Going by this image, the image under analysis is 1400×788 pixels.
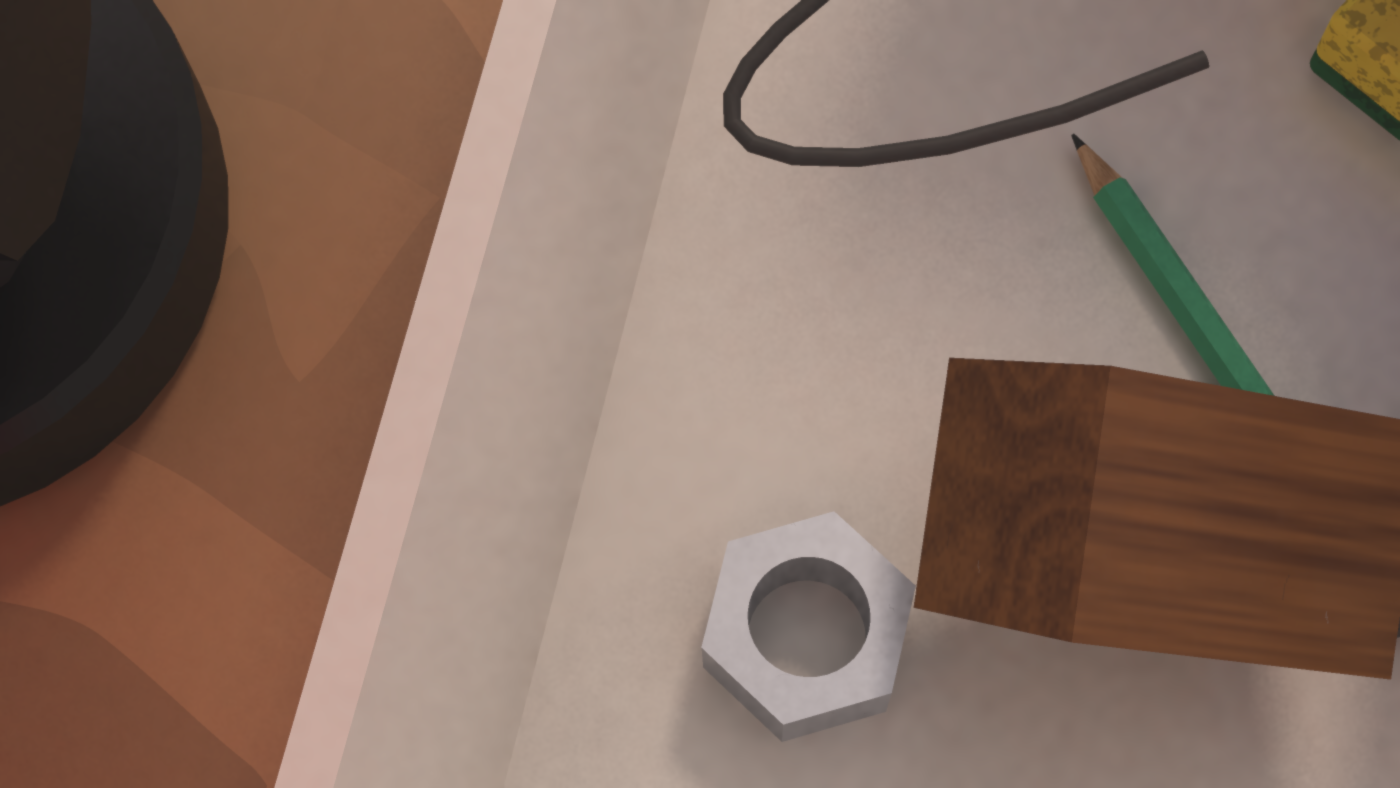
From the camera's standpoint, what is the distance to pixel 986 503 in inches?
17.54

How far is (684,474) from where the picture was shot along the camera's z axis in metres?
0.510

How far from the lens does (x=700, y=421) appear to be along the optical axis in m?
0.513

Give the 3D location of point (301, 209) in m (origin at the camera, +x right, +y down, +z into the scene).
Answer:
(-0.088, -0.041, 0.533)

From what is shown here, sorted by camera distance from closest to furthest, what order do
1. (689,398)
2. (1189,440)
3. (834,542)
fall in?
(1189,440) < (834,542) < (689,398)

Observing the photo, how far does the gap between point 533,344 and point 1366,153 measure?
21.7 cm

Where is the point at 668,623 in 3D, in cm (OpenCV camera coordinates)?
(-0.7, 4.7, 50.0)

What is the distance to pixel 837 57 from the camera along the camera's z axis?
539 millimetres

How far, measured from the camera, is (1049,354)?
51.7cm

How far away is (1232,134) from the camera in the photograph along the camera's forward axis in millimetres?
531

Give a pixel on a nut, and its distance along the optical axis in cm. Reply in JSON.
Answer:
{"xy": [836, 567], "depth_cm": 48.5}

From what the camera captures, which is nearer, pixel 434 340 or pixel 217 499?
pixel 434 340

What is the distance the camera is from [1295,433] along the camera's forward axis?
439 mm

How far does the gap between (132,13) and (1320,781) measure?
29.2cm

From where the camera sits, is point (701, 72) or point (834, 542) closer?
point (834, 542)

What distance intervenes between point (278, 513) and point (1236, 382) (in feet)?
0.668

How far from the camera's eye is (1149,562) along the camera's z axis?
42.5 cm

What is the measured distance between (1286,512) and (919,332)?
10.5cm
